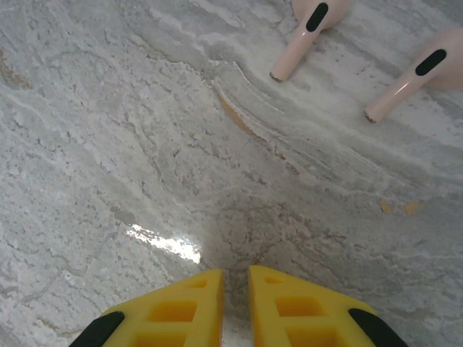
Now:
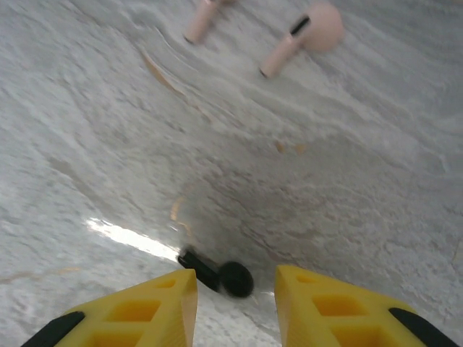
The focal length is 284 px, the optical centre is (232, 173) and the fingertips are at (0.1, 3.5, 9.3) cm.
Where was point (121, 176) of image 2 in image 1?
[191, 232]
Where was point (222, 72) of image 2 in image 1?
[314, 115]
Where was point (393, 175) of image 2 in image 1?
out of view
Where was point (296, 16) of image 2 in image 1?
[416, 46]
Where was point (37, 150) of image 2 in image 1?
[100, 199]
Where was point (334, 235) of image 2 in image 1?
[454, 318]
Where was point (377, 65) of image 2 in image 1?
out of view
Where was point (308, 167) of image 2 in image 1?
[421, 232]
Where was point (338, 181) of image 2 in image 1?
[460, 251]
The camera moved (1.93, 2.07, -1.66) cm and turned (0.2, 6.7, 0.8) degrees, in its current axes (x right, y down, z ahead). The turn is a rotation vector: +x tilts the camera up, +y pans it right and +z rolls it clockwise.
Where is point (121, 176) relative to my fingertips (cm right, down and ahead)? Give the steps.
Match in image 1: (191, 232)
Lens distortion: small
Without the rotation = (191, 232) rotated by (-0.2, -6.7, -0.8) degrees = (157, 235)
Shift in y = 235 − 176 = 59 px
Pixels from centre = 235 − 173 = 62 px
Depth = (focal length × move down − pixels from centre × move ahead) ÷ shift = (284 × 2.07 − 62 × (-1.66)) ÷ 59 = (587.88 − (-102.92)) ÷ 59 = 690.8 ÷ 59 = 11.7 cm
Right of the camera = (x − centre x) × depth ÷ focal length = (121 − 232) × 11.7 ÷ 284 = -4.6 cm
Down from the camera = (y − centre y) × depth ÷ focal length = (176 − 173) × 11.7 ÷ 284 = 0.1 cm
Offset = (right, down, depth) − fingertips = (-4.6, 0.1, 11.7) − (0.1, 3.5, 9.3) = (-4.7, -3.4, 2.4) cm
Between the fingers? no
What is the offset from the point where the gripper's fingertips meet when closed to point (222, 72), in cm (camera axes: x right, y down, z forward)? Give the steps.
Match in image 1: (314, 115)
Lens distortion: small
Without the rotation = (314, 115) rotated by (-0.2, -6.7, -0.8) degrees = (278, 117)
Shift in x = 278 − 222 = 56 px
Pixels from centre = 278 − 232 = 46 px
Depth = (focal length × move right − pixels from centre × move ahead) ÷ shift = (284 × 1.93 − 46 × (-1.66)) ÷ 56 = (548.12 − (-76.36)) ÷ 56 = 624.48 ÷ 56 = 11.2 cm
Right of the camera = (x − centre x) × depth ÷ focal length = (222 − 232) × 11.2 ÷ 284 = -0.4 cm
Down from the camera = (y − centre y) × depth ÷ focal length = (72 − 173) × 11.2 ÷ 284 = -4.0 cm
Offset = (right, down, depth) − fingertips = (-0.4, -4.0, 11.2) − (0.1, 3.5, 9.3) = (-0.5, -7.5, 1.9) cm
Between the fingers? no
